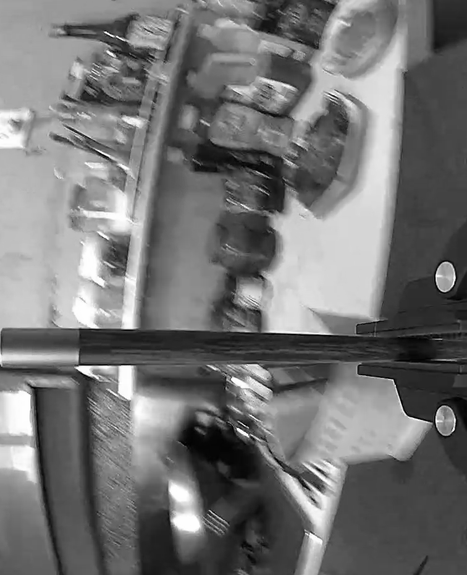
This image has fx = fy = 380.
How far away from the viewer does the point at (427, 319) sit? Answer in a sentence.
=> The estimated depth of the point at (427, 319) from the camera is 3.3 inches.
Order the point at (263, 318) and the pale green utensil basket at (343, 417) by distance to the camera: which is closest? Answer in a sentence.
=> The nearer to the camera, of the point at (263, 318) and the pale green utensil basket at (343, 417), is the pale green utensil basket at (343, 417).
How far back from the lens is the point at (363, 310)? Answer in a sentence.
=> From the viewpoint of this photo, the point at (363, 310) is 18.8 inches away.
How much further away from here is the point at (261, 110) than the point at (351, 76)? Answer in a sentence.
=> Taking the point at (351, 76) as the reference, the point at (261, 110) is farther away by 8.4 inches.
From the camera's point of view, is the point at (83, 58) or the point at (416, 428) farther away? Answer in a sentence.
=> Between the point at (416, 428) and the point at (83, 58), the one lying at greater depth is the point at (83, 58).
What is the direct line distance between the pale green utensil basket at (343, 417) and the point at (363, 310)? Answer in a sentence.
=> Taking depth into account, the pale green utensil basket at (343, 417) and the point at (363, 310) are 8.2 inches apart.
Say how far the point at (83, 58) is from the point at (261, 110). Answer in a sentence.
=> A straight line from the point at (83, 58) to the point at (261, 110) would be 17.0 inches long.
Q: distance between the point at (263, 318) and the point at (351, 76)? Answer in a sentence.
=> The 3D distance between the point at (263, 318) and the point at (351, 76) comes to 20.5 inches.
